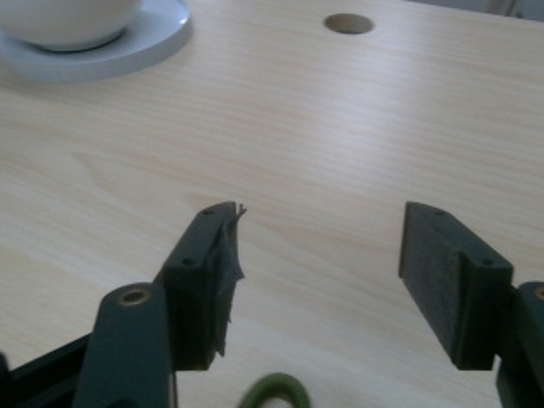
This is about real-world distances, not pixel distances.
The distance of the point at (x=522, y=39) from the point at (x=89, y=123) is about 393 millimeters.
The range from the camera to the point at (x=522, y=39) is 345 millimeters.
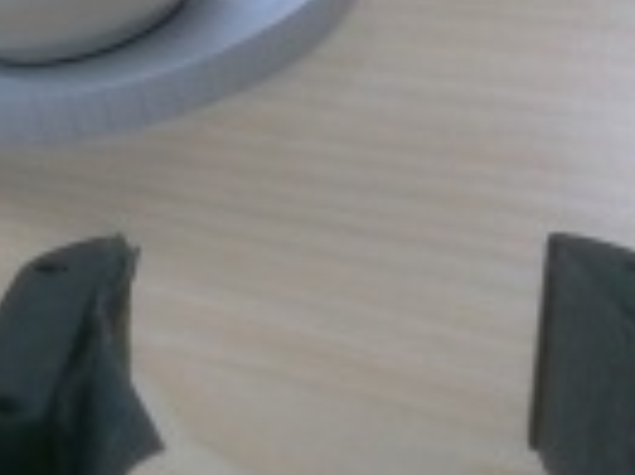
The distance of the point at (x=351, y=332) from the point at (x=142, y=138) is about 102 millimeters.
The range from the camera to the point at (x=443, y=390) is 214 millimeters.
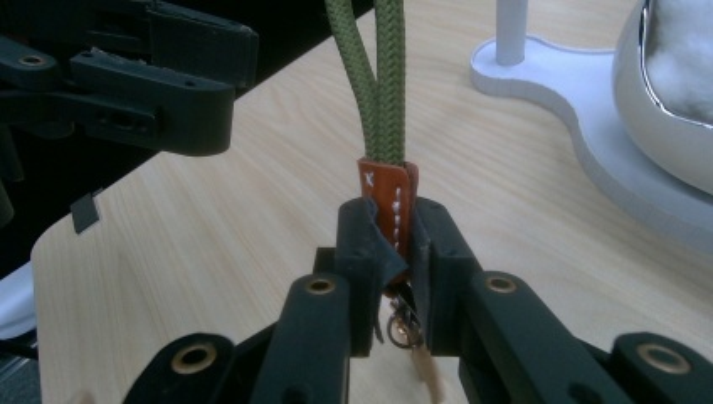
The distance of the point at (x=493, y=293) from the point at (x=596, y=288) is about 144 millimeters.
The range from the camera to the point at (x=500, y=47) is 262 millimeters.
